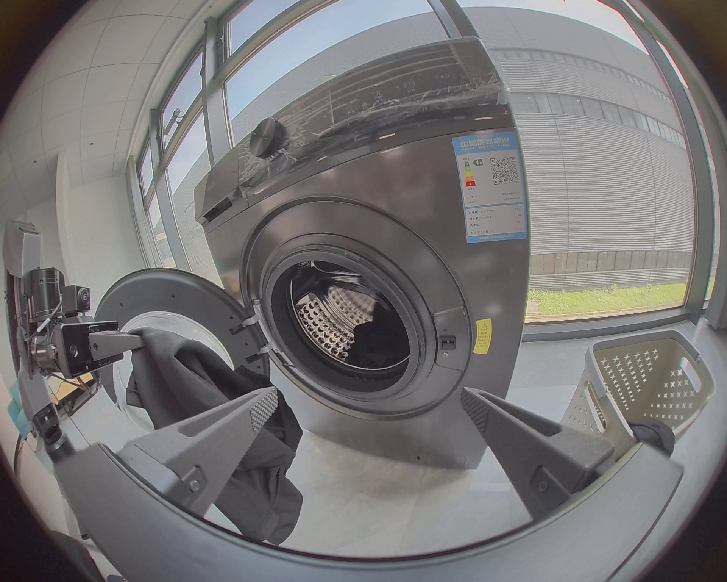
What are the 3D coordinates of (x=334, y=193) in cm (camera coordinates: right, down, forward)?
(-3.6, -11.8, 22.2)

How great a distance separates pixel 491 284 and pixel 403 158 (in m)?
0.16

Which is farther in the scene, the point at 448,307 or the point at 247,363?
the point at 247,363

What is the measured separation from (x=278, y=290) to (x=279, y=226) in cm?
14.0

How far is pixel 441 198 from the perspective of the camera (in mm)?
180

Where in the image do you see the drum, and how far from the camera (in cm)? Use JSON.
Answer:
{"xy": [348, 325], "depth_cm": 66.0}

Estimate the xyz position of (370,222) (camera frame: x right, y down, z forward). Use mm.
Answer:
(8, -80, 225)

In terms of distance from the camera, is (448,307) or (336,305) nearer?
(448,307)

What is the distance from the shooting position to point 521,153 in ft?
0.43

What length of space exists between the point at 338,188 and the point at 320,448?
26.98 inches

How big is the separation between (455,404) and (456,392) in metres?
0.03

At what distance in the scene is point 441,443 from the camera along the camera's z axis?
13.29 inches

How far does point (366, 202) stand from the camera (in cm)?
21.3

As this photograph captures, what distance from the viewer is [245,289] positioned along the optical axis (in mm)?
385

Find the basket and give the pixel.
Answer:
(643, 370)

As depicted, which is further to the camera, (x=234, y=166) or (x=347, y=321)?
(x=347, y=321)

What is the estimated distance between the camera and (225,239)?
34.1 cm

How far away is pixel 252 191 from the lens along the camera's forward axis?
0.26 meters

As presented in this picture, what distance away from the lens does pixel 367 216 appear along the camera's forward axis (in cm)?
22.3
